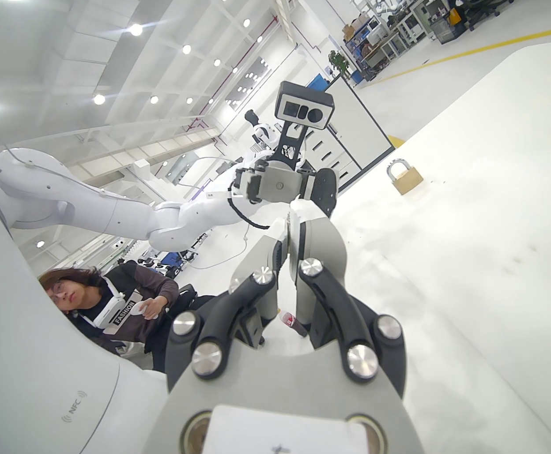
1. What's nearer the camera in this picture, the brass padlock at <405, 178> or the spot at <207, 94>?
the brass padlock at <405, 178>
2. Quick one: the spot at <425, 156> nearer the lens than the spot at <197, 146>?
yes
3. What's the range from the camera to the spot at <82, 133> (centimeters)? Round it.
382 centimeters
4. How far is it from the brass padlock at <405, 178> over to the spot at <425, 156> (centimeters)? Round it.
9 centimeters
